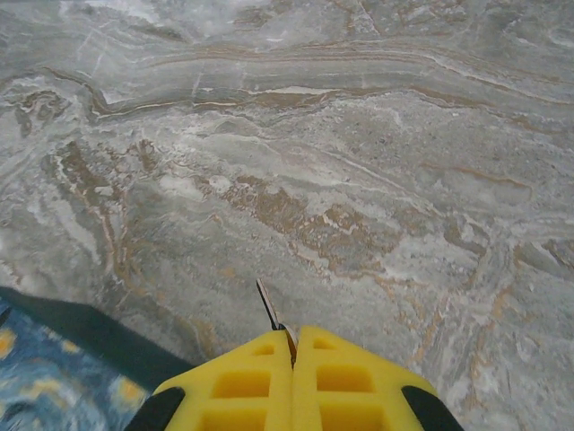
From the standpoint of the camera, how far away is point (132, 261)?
244 mm

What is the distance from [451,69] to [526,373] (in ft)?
0.674

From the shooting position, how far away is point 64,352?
150mm

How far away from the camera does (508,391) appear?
18.3 centimetres

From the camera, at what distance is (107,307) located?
235 millimetres

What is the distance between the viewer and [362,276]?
21.6cm

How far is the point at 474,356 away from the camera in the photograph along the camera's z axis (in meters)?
0.191

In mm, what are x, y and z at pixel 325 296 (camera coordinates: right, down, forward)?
(23, 50, 215)

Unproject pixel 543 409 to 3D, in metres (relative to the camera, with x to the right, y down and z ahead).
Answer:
(0.131, 0.099, 0.178)

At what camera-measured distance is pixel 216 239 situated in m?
0.240

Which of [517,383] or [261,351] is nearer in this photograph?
[261,351]

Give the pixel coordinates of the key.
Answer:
[268, 308]

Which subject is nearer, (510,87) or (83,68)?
(510,87)

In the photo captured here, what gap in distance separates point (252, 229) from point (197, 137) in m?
0.090

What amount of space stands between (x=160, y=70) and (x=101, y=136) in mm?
76

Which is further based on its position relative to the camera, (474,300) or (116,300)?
(116,300)

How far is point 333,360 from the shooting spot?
2.88 inches

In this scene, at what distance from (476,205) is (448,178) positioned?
24 mm
